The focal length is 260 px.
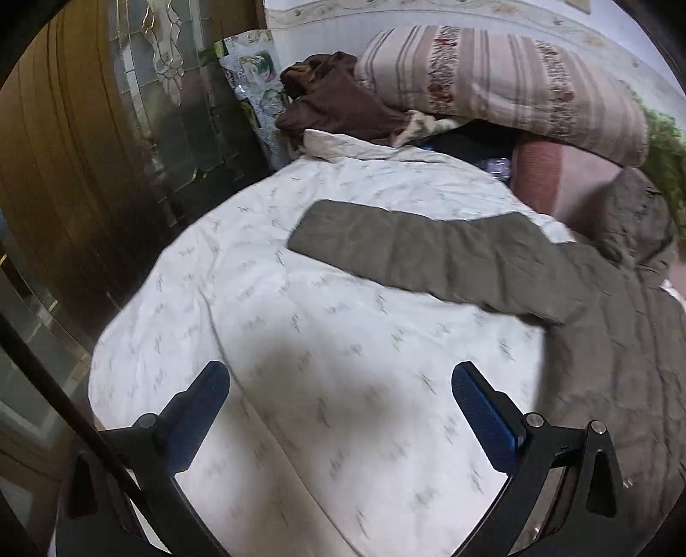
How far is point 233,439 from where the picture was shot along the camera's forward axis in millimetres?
194

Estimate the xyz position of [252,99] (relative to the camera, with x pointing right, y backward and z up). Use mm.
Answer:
(-280, -648, 596)

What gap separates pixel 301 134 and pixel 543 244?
604 millimetres

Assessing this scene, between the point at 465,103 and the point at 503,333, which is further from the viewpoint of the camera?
the point at 465,103

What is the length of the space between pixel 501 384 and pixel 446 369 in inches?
2.57

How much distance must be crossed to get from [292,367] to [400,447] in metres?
0.130

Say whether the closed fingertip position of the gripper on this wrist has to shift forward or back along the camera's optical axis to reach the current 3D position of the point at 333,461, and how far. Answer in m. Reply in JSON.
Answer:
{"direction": "forward", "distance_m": 0.056}

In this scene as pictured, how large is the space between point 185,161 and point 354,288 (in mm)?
714

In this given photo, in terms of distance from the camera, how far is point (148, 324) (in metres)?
0.284

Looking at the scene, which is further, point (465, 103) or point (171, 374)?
point (465, 103)

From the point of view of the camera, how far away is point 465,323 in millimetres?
275

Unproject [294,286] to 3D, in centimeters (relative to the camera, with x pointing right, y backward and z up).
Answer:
(-5.9, -33.0, 0.1)

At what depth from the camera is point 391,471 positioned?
17.5cm

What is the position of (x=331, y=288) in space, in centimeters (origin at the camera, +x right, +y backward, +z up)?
(-1.2, -32.4, -0.2)

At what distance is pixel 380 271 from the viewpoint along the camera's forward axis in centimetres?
32.6

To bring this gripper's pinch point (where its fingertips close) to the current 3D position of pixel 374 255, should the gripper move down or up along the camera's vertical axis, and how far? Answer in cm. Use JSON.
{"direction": "up", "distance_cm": 7.6}

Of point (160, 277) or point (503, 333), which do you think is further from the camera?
point (160, 277)

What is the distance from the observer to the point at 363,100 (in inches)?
19.15

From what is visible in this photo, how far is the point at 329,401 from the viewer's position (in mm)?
226

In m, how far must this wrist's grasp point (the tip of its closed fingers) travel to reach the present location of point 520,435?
0.092

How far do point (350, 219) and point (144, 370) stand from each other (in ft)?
1.162

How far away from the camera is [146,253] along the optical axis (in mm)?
626

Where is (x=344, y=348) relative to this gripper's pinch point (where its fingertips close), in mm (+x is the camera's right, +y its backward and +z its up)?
(4, -134, -27)

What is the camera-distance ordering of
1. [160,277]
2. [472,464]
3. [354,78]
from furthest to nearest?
[354,78]
[160,277]
[472,464]

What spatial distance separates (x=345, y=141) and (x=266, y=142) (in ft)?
1.392

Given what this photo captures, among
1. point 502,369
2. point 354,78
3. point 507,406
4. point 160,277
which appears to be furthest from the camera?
point 354,78

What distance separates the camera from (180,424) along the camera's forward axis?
0.065 meters
